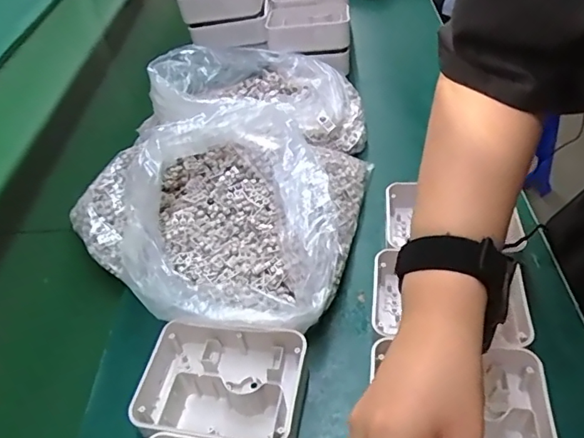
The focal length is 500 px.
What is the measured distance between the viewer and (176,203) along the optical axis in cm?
56.9

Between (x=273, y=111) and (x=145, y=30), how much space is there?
0.674 metres

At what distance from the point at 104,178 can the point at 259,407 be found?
30.7 cm

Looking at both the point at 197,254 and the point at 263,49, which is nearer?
the point at 197,254

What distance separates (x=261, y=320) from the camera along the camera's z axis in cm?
41.8

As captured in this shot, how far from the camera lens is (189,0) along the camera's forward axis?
0.738 meters

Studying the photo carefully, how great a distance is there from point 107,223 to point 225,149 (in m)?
0.153

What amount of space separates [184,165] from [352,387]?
309mm

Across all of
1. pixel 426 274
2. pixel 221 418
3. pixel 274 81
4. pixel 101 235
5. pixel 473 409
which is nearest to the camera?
pixel 473 409

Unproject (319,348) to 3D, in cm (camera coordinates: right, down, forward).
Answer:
(2.5, 11.9, 45.9)

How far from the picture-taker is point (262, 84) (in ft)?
2.463

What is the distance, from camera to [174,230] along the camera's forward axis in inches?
21.10

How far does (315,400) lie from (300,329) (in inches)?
2.42

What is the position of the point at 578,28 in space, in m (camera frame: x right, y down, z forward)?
(0.151, -0.101, 0.267)

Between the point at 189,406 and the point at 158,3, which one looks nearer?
the point at 189,406

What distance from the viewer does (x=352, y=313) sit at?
479mm

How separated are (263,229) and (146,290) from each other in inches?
5.62

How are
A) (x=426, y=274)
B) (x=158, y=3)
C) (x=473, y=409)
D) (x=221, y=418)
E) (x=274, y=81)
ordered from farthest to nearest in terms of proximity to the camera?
(x=158, y=3), (x=274, y=81), (x=221, y=418), (x=426, y=274), (x=473, y=409)

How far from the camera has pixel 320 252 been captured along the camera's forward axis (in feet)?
1.474

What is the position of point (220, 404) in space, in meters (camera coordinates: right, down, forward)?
(-0.060, 0.155, 0.417)

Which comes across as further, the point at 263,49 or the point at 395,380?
the point at 263,49

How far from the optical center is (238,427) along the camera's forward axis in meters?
0.398

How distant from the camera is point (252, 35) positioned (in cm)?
76.8
